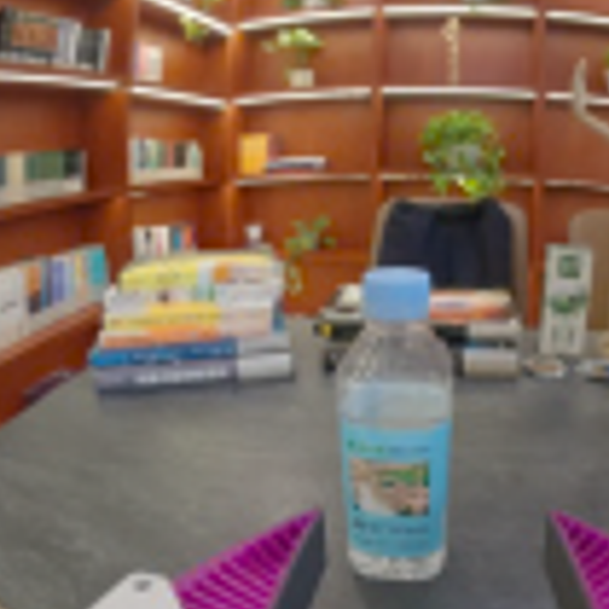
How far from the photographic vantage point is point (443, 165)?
7.498 ft

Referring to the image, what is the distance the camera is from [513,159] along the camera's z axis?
91.31 inches

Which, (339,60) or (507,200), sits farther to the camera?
(339,60)

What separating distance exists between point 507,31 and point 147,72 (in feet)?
5.901

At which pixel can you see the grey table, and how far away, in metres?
[130,484], 0.359 metres

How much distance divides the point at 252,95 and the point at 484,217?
1.952 m

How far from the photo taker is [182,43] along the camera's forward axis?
2.503 meters

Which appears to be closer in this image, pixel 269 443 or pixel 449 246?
pixel 269 443

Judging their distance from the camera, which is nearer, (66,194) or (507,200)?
(66,194)

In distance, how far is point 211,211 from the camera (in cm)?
291.8

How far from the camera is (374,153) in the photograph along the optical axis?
2.448 meters

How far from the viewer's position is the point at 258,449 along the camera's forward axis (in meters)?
0.406

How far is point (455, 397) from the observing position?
18.50 inches

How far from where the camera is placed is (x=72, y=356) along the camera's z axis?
74.99 inches

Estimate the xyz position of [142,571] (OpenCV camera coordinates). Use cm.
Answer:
(-10.9, 15.7, 26.6)

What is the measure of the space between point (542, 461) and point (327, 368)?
268mm

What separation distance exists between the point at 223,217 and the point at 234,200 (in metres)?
0.119

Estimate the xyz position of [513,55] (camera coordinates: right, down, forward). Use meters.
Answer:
(0.979, -1.281, 2.178)
